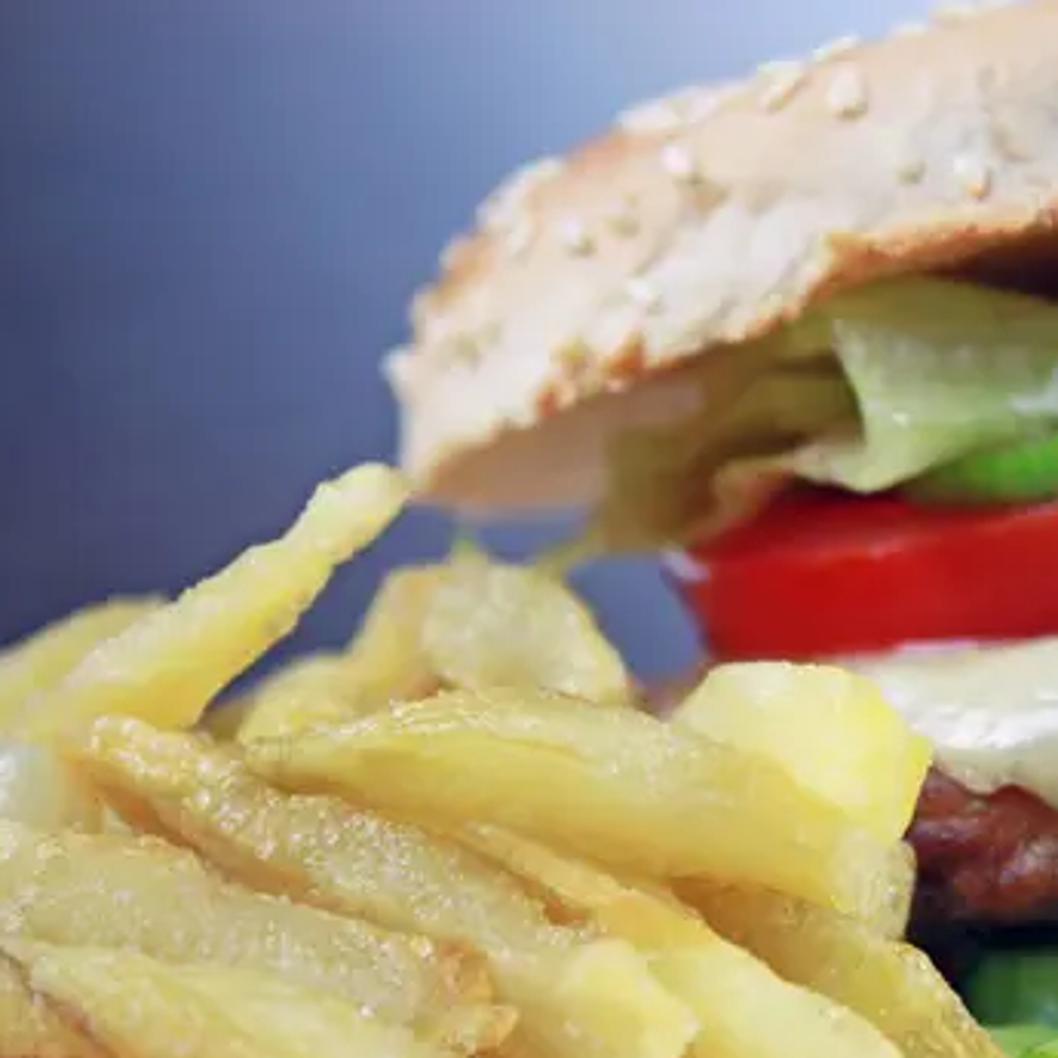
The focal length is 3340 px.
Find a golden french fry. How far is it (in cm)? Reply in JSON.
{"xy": [599, 789], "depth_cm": 19.5}
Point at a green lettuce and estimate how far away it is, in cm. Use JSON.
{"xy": [1044, 363], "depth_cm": 23.7}
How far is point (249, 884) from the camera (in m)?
0.196
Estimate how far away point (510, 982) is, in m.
0.188
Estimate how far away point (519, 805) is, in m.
0.196
